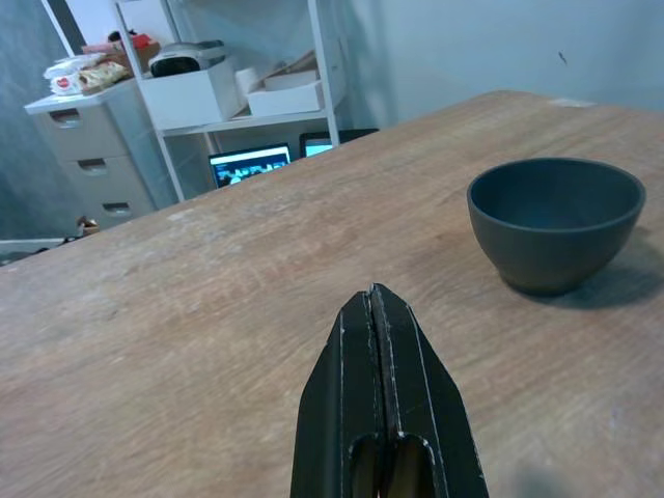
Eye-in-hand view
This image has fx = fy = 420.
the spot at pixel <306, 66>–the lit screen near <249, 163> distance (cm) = 39.6
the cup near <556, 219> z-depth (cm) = 28.9
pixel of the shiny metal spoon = can't see any shiny metal spoon
